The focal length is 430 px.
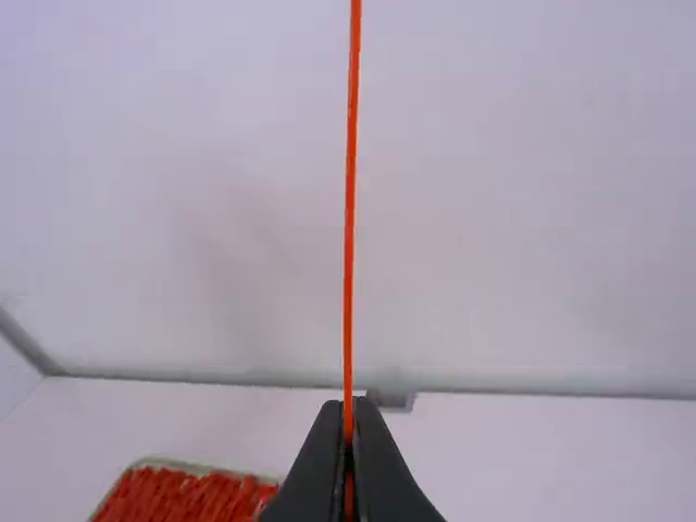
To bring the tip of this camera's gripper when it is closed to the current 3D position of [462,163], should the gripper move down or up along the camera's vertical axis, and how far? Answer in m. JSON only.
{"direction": "up", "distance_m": 0.122}

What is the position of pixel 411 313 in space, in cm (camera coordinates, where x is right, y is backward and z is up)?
(7.0, -47.9, -5.3)

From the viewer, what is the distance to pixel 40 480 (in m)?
0.611

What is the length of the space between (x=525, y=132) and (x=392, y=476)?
1.082 ft

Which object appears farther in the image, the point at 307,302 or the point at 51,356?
the point at 51,356

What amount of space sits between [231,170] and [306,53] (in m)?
0.148

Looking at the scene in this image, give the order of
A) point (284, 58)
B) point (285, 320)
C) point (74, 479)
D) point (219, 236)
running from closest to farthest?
1. point (284, 58)
2. point (219, 236)
3. point (285, 320)
4. point (74, 479)

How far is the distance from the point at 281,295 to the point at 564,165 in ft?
1.121

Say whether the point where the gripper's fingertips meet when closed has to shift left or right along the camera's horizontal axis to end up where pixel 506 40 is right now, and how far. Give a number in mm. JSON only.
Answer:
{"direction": "right", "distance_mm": 111}

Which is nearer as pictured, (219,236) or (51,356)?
(219,236)

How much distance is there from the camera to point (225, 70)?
381 mm

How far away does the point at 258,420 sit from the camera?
0.571m

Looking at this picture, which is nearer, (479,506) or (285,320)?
(479,506)

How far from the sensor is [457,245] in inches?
16.12

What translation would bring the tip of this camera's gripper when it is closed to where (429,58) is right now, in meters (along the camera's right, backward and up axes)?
(0.060, -0.229, 0.193)

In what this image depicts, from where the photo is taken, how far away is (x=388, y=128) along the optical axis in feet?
1.197

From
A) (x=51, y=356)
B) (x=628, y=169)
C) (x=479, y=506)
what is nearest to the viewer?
(x=628, y=169)

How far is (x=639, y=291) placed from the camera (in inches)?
14.85

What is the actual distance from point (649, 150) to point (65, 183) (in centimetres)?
62.4

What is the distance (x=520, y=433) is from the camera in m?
0.436

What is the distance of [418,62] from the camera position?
0.328 metres

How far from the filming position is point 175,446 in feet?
1.901

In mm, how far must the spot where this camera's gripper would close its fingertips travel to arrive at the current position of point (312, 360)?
502

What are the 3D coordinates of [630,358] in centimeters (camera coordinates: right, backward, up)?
(27.9, -42.0, -9.2)

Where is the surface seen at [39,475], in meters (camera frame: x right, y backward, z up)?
(-0.453, -0.619, -0.307)

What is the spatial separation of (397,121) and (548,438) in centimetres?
33.9

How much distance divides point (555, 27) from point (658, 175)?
136 millimetres
